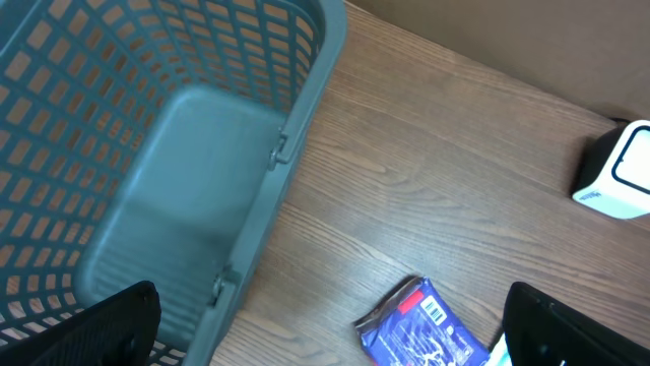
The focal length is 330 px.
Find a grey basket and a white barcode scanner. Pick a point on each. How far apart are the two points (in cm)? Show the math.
Grey basket: at (160, 92), depth ≈ 50.0 cm
White barcode scanner: at (612, 187), depth ≈ 46.6 cm
Gap across the image ≈ 67.7 cm
Depth gap = 50.0 - 46.6 = 3.4 cm
Total distance = sqrt(gap across the image^2 + depth gap^2) = sqrt(67.7^2 + 3.4^2) = 67.8 cm
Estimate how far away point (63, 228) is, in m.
0.418
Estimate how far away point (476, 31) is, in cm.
53.7
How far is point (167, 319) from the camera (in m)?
0.456
